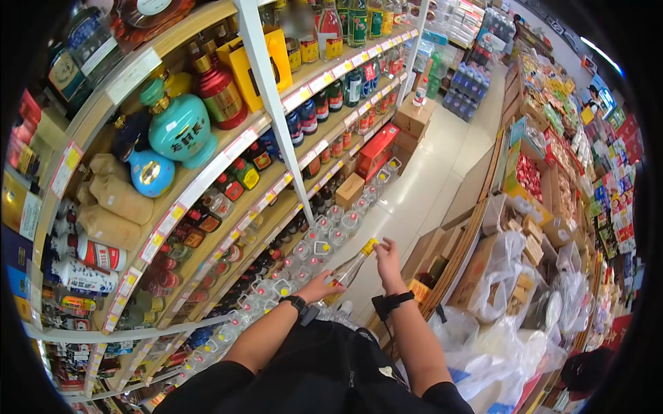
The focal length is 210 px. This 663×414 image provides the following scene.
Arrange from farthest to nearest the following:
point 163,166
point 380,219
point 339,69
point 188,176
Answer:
point 380,219 > point 339,69 > point 188,176 > point 163,166

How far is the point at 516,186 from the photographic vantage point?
2.158ft

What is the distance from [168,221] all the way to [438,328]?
3.128ft

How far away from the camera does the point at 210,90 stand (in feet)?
1.070

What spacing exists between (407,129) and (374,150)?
0.288m

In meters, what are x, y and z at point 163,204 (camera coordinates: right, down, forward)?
(-0.388, -0.012, 0.394)

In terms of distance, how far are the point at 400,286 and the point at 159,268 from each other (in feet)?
2.408

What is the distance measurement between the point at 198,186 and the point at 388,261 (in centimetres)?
49.4

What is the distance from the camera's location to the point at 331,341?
1.322 feet

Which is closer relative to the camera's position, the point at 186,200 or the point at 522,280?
the point at 186,200

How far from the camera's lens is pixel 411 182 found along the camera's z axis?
9.556ft

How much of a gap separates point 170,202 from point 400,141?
143.4cm

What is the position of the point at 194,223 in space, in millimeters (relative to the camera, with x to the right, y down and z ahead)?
(-431, 46, 594)

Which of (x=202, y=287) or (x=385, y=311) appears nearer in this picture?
(x=385, y=311)

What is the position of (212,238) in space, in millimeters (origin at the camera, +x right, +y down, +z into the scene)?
(-399, 101, 661)

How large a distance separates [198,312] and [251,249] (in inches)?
17.56

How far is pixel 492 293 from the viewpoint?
0.641 metres

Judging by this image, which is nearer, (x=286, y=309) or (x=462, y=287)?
(x=286, y=309)

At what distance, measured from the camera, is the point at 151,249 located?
373mm

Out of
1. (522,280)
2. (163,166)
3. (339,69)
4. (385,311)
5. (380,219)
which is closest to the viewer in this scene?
(163,166)

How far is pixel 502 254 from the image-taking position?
62.7cm

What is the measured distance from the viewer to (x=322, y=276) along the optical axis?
0.623 metres

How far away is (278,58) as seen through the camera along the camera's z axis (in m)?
0.387
